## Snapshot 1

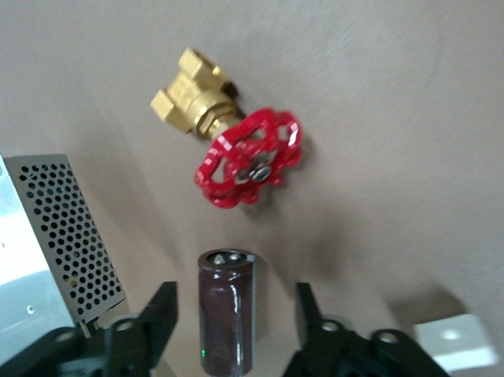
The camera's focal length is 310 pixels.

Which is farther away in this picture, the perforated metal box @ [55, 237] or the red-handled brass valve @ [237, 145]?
The perforated metal box is the more distant one.

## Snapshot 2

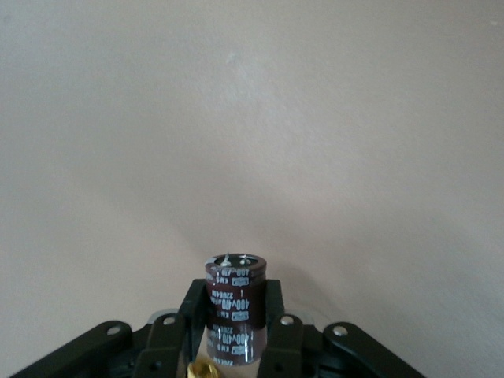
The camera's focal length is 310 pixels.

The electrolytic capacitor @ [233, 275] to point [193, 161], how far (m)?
Close to 0.12 meters.

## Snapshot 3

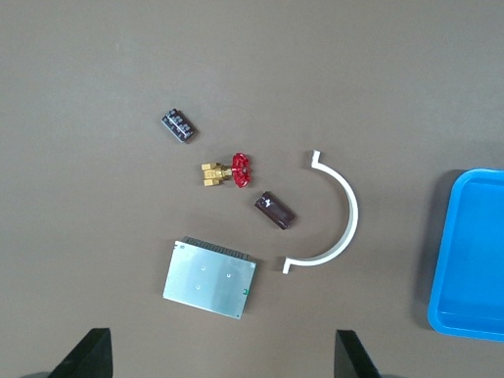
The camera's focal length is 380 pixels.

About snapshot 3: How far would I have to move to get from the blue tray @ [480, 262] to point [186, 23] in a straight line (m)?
approx 0.59 meters

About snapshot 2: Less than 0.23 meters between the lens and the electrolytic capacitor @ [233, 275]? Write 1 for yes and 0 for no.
1

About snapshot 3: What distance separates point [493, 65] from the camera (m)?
Around 0.57 meters.

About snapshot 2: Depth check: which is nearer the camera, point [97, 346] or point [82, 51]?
Point [97, 346], it seems.

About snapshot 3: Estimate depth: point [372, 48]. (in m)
Roughly 0.57 meters from the viewpoint.

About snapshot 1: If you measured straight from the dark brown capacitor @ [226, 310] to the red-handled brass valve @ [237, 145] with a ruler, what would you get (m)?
Best guess: 0.08 meters.

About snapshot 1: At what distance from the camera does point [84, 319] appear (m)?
It's 0.18 meters away.

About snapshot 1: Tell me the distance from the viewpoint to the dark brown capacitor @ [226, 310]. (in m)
The dark brown capacitor @ [226, 310] sits about 0.14 meters away.

